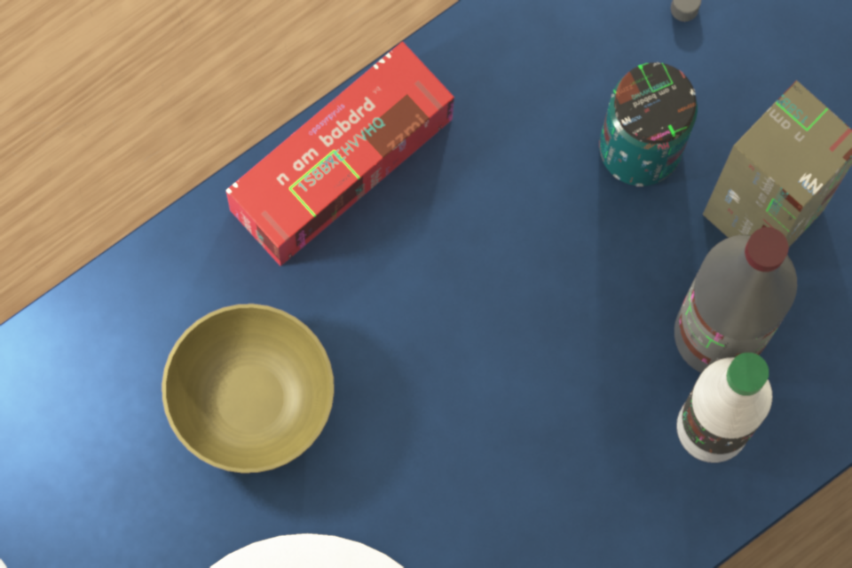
Input: If you stretched a string from the box located at <341, 153> straight to the bottle located at <725, 407>, how long would it be?
a: 0.39 m
b: 0.18 m
Output: a
Input: camera to the bottle located at <725, 407> distance pls
a: 1.22 m
b: 2.22 m
Output: b
Input: What is the depth value of the bowl located at <248, 388>?
a: 1.21 m
b: 0.31 m
c: 2.39 m
d: 0.61 m
Output: c
Input: What is the distance between the camera and pixel <406, 365>?
a: 9.40 m
b: 2.40 m
c: 4.75 m
Output: b
Input: How much distance separates the camera from pixel <250, 471>?
a: 1.66 m
b: 4.57 m
c: 3.26 m
d: 2.32 m
Output: d
Input: Find the distance between pixel <526, 404> and the camera.
a: 2.39 m
b: 1.60 m
Output: a
